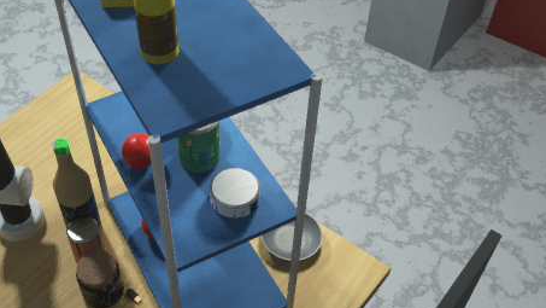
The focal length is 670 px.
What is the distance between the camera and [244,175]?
114.3 centimetres

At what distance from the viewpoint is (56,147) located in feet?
4.074

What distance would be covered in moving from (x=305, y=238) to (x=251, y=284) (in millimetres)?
169

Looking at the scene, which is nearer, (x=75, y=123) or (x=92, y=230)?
(x=92, y=230)

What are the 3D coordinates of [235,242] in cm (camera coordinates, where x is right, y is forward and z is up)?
(-6.2, 109.8, -14.3)

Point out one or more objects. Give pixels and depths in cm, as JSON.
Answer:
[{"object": "can", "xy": [234, 192], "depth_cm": 111.9}, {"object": "jar", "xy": [99, 279], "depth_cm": 129.6}]

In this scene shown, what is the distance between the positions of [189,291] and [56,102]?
0.684m

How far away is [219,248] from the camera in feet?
3.572

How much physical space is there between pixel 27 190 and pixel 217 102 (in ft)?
2.323

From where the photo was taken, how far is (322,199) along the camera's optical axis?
8.024 ft

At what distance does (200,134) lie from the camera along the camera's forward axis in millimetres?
1108

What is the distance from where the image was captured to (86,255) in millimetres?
1329

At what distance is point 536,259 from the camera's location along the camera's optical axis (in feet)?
7.644

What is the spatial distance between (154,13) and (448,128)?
79.87 inches

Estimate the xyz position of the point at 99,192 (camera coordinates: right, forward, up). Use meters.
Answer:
(-0.408, 1.551, -0.091)

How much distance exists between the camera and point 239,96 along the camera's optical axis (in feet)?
2.869
